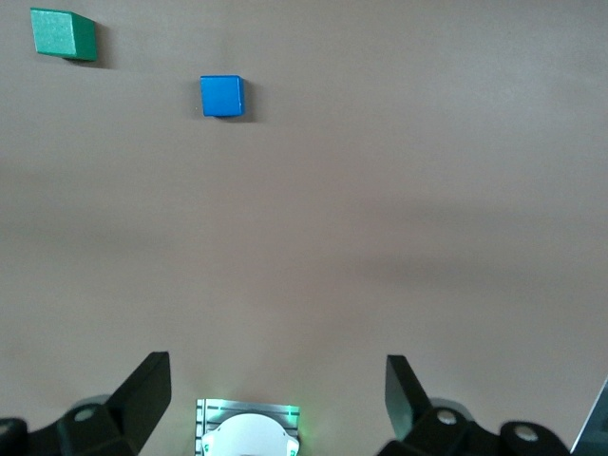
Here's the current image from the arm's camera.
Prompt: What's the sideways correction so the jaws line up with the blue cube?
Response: Left: 92 mm

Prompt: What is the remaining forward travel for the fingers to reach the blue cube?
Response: 331 mm

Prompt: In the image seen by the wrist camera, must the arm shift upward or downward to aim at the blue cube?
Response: Up

